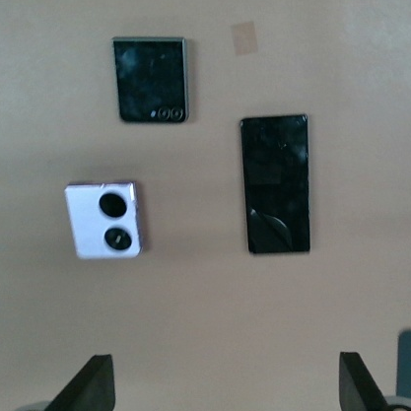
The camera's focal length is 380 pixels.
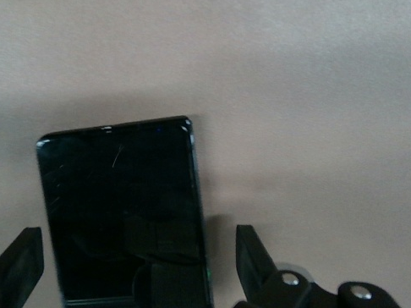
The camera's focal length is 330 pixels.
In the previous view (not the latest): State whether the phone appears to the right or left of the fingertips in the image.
right
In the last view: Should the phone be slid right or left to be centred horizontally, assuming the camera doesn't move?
right
